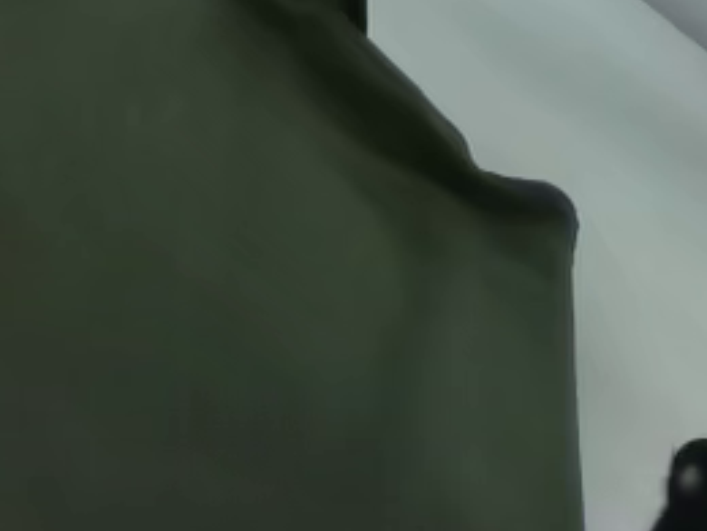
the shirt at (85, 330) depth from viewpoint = 417 millimetres
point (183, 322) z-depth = 444 millimetres
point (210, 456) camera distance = 408 millimetres
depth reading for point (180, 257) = 466 millimetres
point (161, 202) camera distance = 481 millimetres
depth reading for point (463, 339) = 519 millimetres
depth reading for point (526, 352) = 533 millimetres
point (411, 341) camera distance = 503 millimetres
